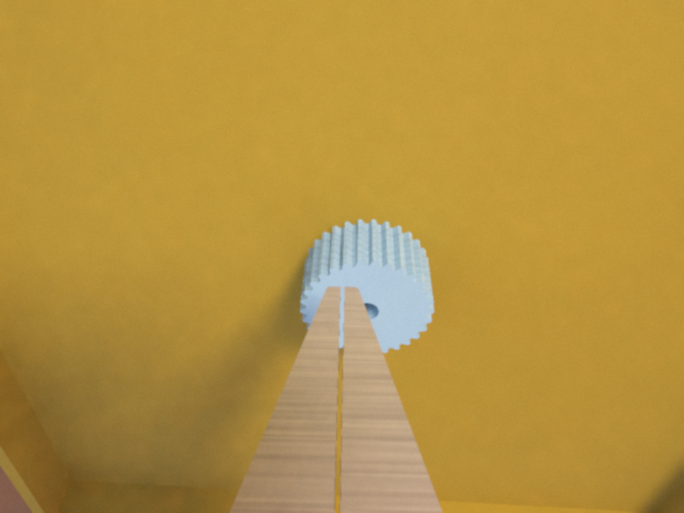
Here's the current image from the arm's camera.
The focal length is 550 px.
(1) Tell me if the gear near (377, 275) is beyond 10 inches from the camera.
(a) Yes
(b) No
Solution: (b)
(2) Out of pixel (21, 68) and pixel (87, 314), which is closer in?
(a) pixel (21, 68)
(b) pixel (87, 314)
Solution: (a)
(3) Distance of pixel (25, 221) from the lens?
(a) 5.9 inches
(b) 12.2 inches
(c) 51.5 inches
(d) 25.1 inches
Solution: (a)
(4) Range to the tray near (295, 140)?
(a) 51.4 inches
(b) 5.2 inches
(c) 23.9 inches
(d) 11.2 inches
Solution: (b)
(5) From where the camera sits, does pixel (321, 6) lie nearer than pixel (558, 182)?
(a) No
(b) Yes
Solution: (b)
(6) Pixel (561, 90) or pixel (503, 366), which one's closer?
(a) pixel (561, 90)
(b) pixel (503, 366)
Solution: (a)
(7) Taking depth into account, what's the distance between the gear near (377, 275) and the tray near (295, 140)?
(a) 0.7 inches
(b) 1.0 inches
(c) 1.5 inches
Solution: (c)
